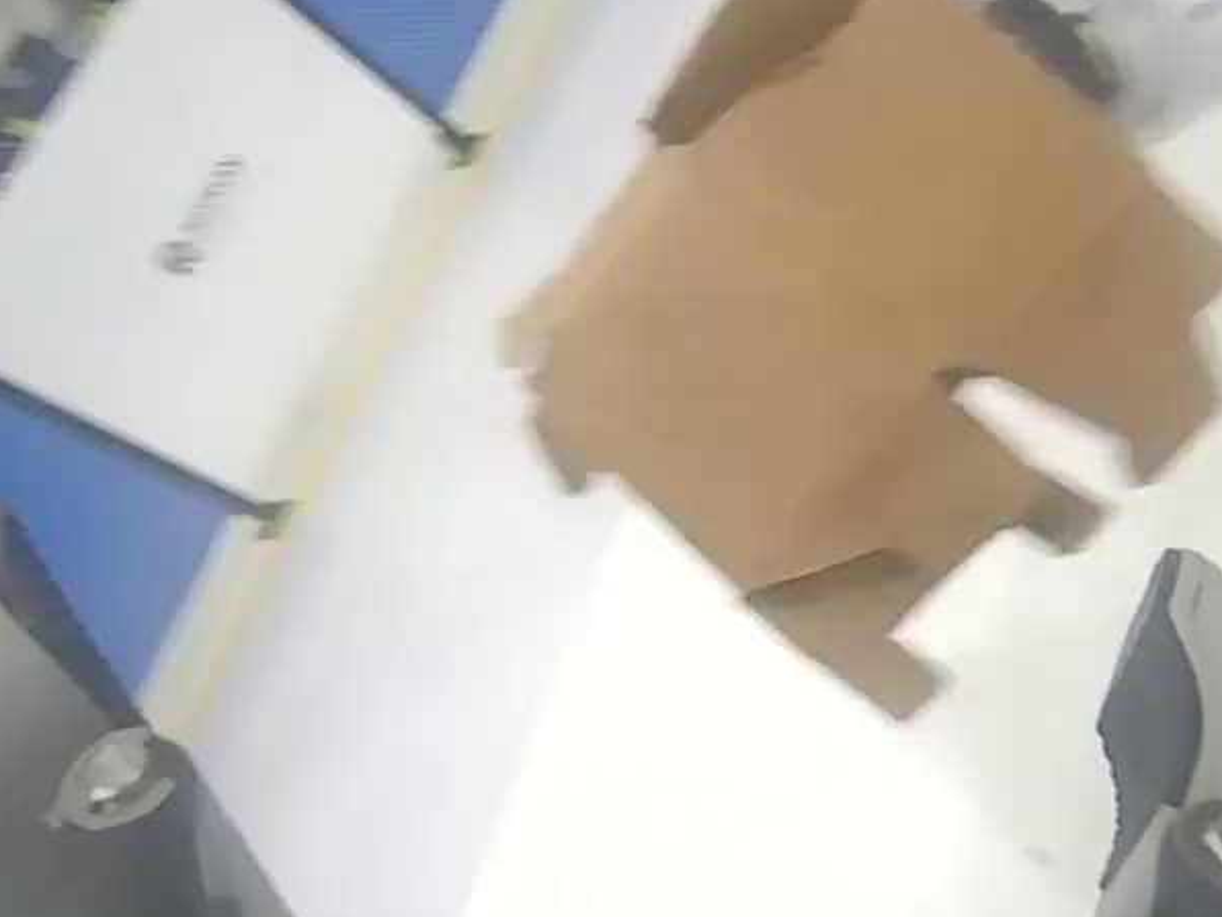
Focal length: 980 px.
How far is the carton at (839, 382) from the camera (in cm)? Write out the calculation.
Actual size ≈ 13.8 cm
Opposite edges: (708, 565), (1059, 80)
Size in pixels = √((1059 - 708)² + (565 - 80)²) = 599 px
Depth = focal length · actual size / size in pixels = 980 · 13.8 / 599 = 22.6 cm
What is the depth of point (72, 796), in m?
0.076
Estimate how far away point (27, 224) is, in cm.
268.8
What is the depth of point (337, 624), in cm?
260.1
